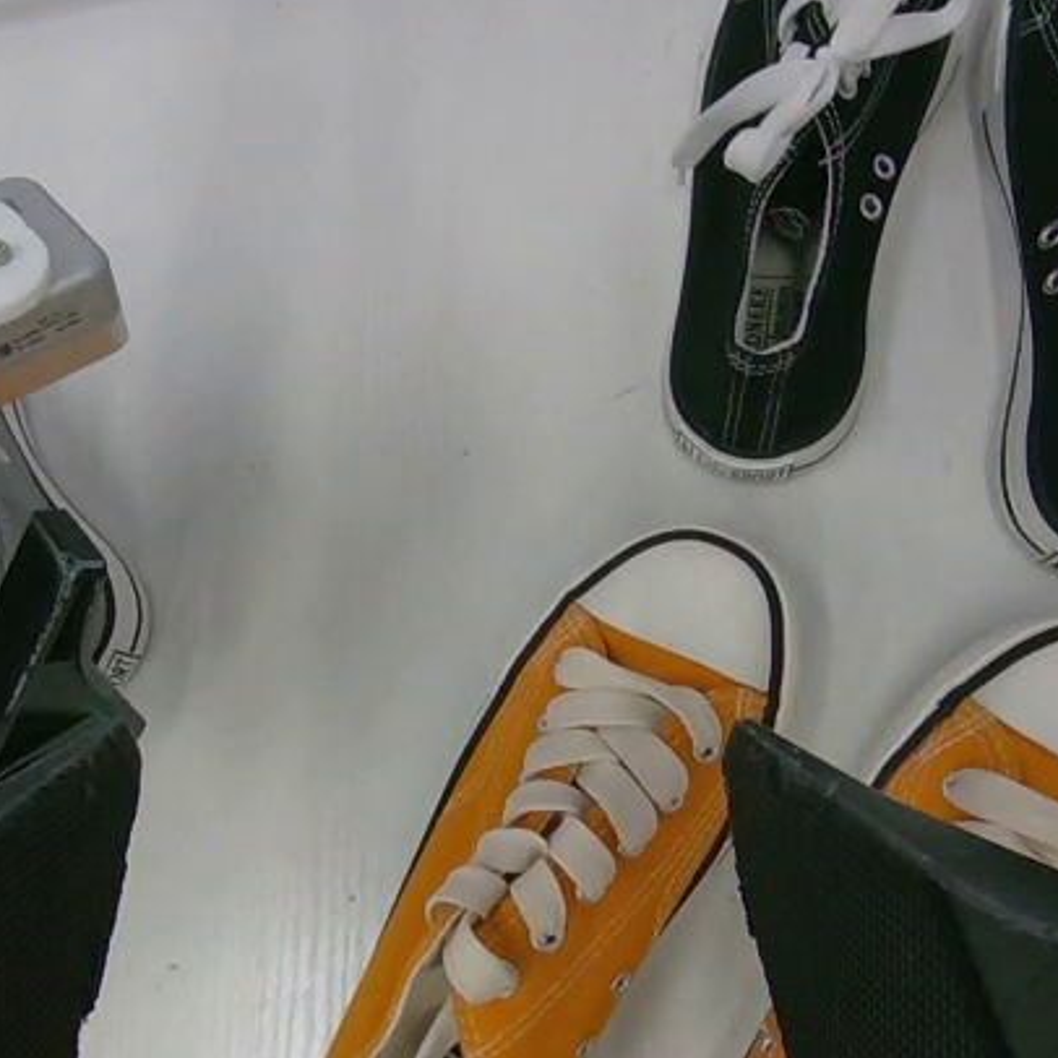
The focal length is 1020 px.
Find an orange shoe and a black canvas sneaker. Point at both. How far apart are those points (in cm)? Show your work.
Orange shoe: at (579, 824), depth ≈ 26.5 cm
Black canvas sneaker: at (827, 69), depth ≈ 28.3 cm
Difference in the image plane ≈ 21.9 cm
Depth difference = 28.3 - 26.5 = 1.8 cm
Distance = √(difference in the image plane² + depth difference²) = √(21.9² + 1.8²) = 22.0 cm
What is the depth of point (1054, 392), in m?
0.291
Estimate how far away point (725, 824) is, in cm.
28.3
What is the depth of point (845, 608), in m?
0.324
